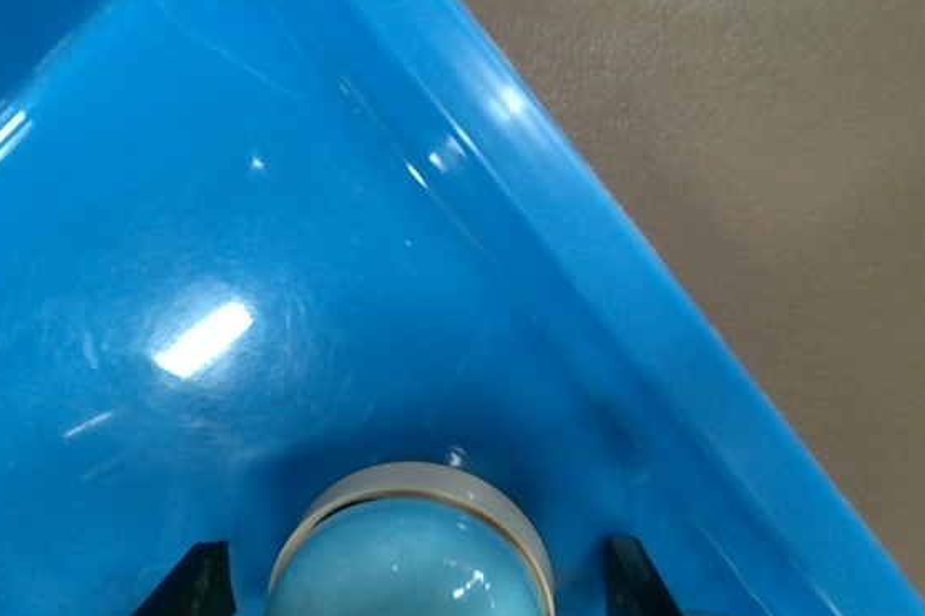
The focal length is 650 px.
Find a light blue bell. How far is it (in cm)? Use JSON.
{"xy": [407, 581], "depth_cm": 12.0}
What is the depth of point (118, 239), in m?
0.145
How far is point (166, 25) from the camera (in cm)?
13.7
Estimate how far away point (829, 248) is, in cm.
13.7
